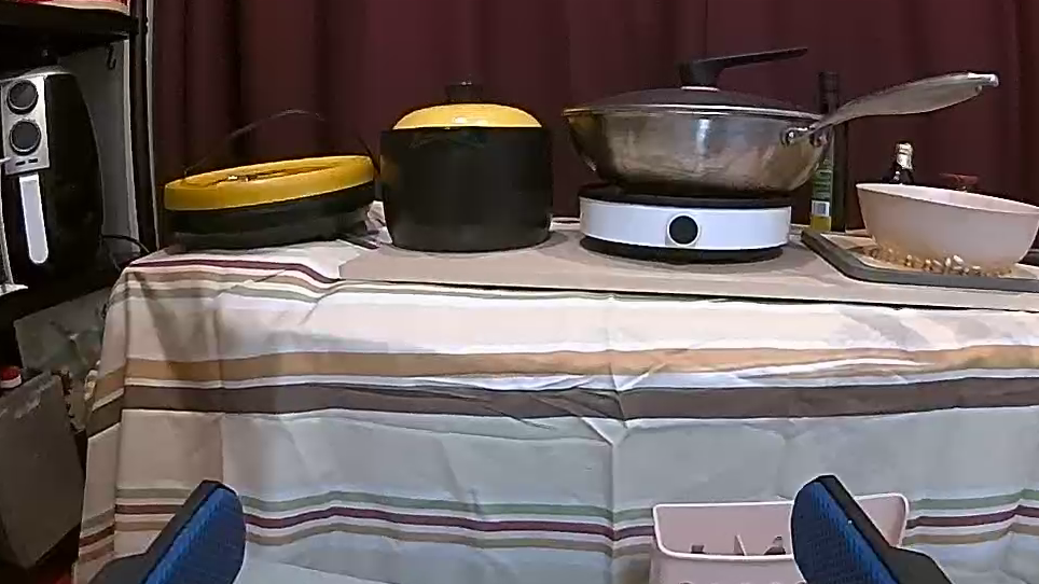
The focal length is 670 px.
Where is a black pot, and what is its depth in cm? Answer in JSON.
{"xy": [467, 170], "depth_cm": 75.2}
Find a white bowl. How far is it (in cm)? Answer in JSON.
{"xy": [916, 220], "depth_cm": 60.1}
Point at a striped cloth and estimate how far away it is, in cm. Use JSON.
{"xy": [443, 439], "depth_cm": 63.5}
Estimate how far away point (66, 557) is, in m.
0.754
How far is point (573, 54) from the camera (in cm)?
103.4
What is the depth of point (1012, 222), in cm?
54.9
